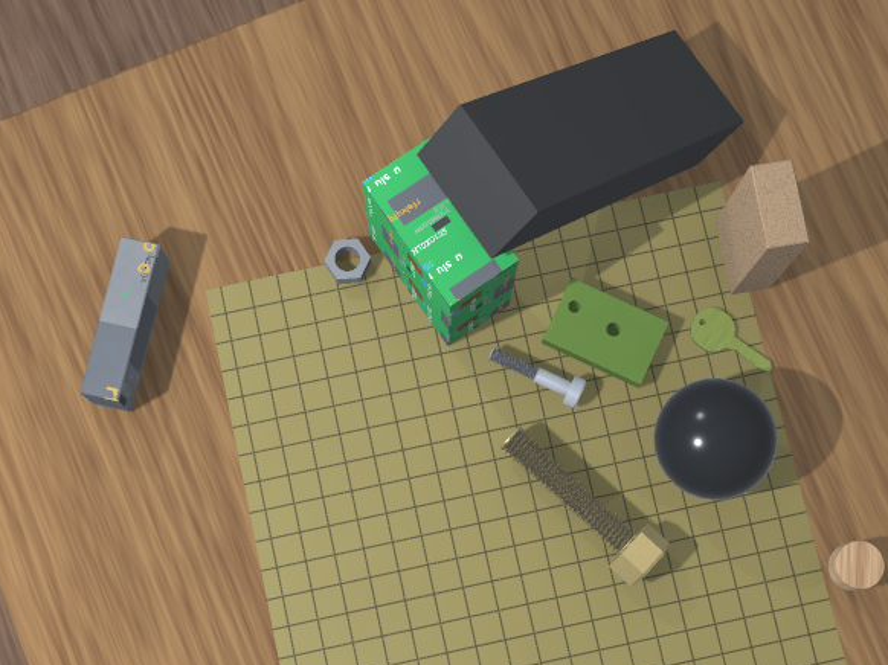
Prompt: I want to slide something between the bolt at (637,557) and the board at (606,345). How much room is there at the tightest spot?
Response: 6cm.

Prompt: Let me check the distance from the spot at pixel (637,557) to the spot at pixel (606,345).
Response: 14cm.

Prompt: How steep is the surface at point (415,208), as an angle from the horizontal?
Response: 0°.

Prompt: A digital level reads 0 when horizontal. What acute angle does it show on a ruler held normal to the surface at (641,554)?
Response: 90°.

